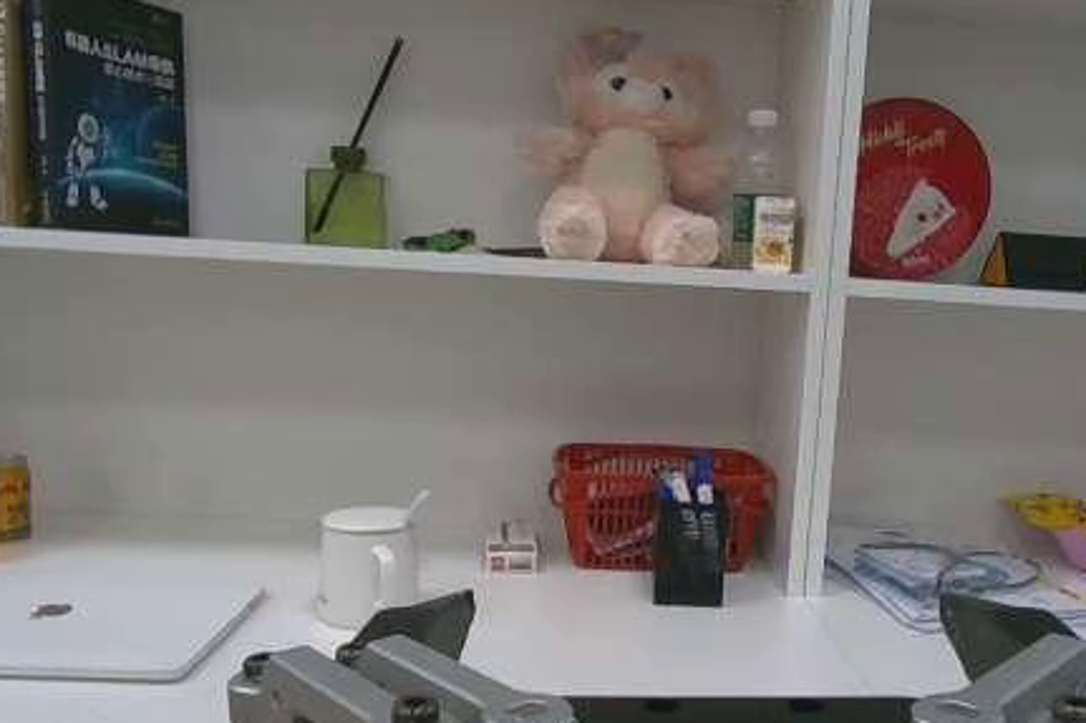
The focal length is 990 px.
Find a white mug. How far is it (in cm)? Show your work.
Location: (364, 568)
Opposite edges: (321, 556), (416, 564)
Apparent span = √((416 - 321)² + (564 - 556)²) = 95 px
True span ≈ 8.6 cm
Depth = focal length · true span / apparent span = 990 · 8.6 / 95 = 89.6 cm
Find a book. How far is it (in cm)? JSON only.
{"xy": [104, 104], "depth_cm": 103.5}
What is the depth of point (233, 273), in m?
1.18
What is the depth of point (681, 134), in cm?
113.9
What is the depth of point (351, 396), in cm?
122.1
